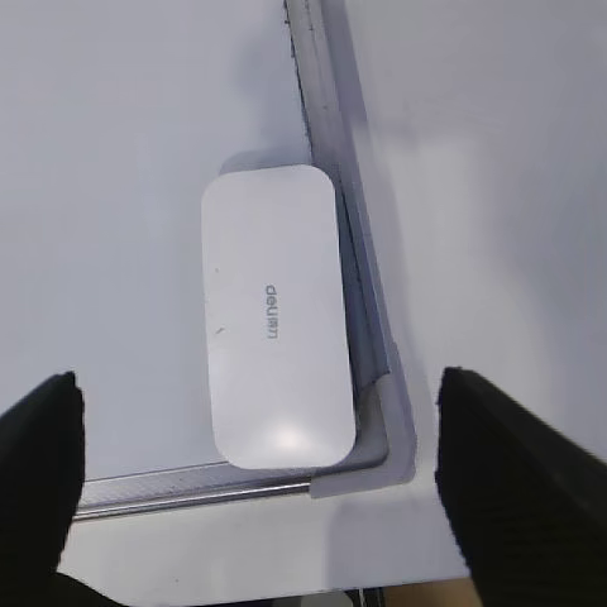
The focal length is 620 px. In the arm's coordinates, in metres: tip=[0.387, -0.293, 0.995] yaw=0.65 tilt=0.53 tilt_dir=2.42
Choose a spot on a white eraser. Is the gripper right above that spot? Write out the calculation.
White eraser: pixel (272, 316)
Going straight down, the gripper lands at: (291, 370)
Error right in the picture: about -0.007 m
Error up in the picture: about 0.023 m
Picture right, in the arm's axes = (cos(yaw), sin(yaw)) = (cos(0.65), sin(0.65)) = (0.796, 0.605)
Picture up, in the arm's axes = (-sin(yaw), cos(yaw)) = (-0.605, 0.796)
Move = error right * picture right + error up * picture up = -0.007 * (0.796, 0.605) + 0.023 * (-0.605, 0.796) = (-0.019, 0.014) m
New position = tip + move = (0.387, -0.293) + (-0.019, 0.014) = (0.368, -0.279) m
Length of the move = sqrt((-0.019)^2 + 0.014^2) = 0.024 m
Lined up (within 0.02 m)? 0.024 >= 0.02, so no
